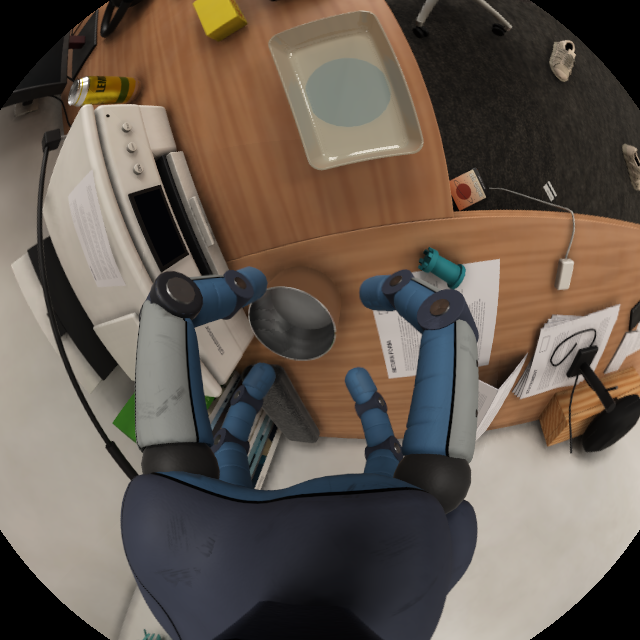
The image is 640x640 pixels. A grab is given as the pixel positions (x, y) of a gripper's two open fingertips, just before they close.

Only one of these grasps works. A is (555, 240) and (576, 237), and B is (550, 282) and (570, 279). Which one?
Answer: B

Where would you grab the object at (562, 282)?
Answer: [[561, 244], [563, 292]]

